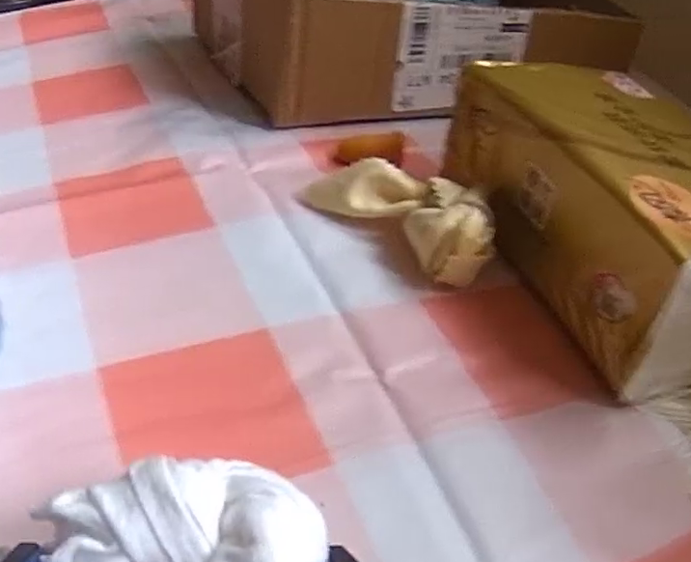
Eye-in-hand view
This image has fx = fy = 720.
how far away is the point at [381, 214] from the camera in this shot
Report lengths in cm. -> 27.3 cm
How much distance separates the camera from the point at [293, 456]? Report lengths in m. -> 0.194 m
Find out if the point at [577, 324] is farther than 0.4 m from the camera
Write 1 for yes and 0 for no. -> 0
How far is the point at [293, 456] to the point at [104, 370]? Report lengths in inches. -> 2.6 in
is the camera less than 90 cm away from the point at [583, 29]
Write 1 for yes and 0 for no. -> 1
